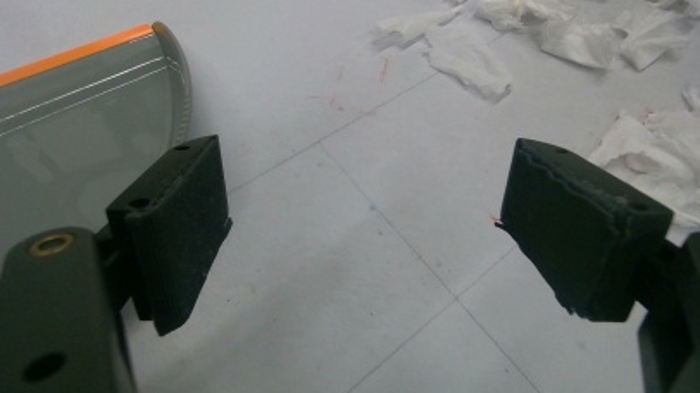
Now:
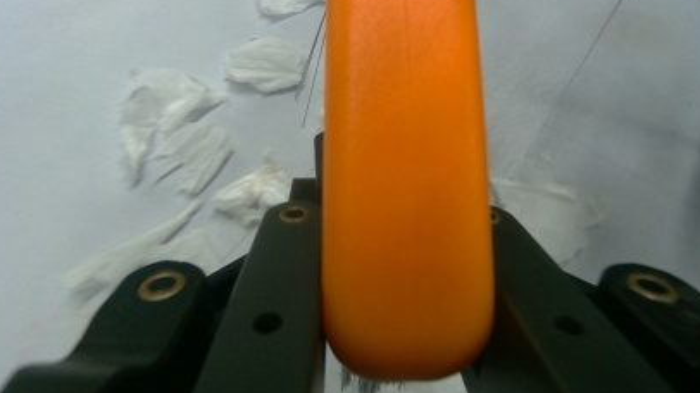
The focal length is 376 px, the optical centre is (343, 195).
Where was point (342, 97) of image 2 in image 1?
moved
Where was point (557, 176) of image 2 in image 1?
out of view
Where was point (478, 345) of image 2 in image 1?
on the gripper
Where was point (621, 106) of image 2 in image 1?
out of view
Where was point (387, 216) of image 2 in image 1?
out of view
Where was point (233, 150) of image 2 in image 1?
out of view
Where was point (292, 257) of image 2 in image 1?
on the gripper
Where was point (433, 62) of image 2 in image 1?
out of view
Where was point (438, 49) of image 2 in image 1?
out of view
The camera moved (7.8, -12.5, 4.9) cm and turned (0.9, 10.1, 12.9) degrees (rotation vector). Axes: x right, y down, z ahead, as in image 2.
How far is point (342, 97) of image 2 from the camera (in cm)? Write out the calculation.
Same point in image 1: it moved, so can't triangulate
Depth ≈ 6.7 cm
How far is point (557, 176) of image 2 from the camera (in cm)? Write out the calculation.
Same point in image 1: out of view, so can't triangulate
Depth ≈ 21.5 cm
